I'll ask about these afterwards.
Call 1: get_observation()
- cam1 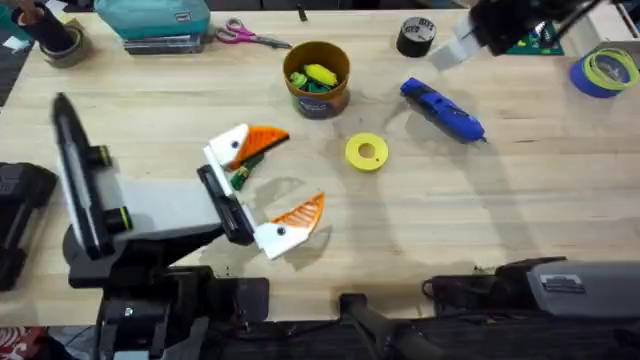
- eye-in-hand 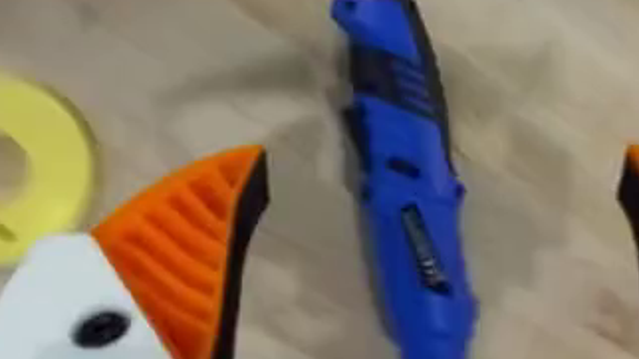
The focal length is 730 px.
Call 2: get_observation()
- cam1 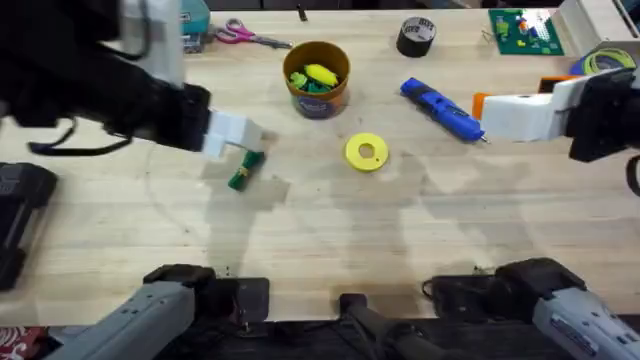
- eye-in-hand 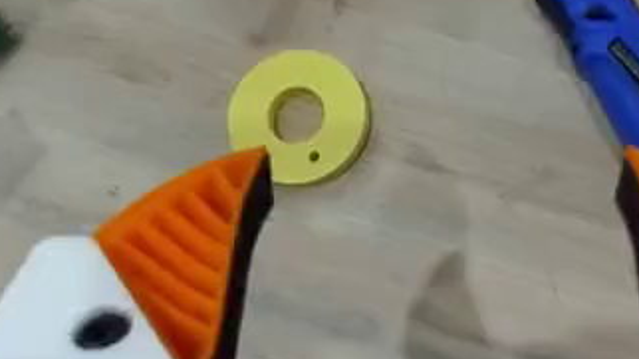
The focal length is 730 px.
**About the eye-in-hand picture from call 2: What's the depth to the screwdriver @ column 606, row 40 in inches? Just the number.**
15.9

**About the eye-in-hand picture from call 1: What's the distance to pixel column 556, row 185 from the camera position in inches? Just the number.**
16.3

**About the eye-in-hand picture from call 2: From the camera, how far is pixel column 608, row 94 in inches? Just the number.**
15.7

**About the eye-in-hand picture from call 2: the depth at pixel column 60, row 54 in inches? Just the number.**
20.9

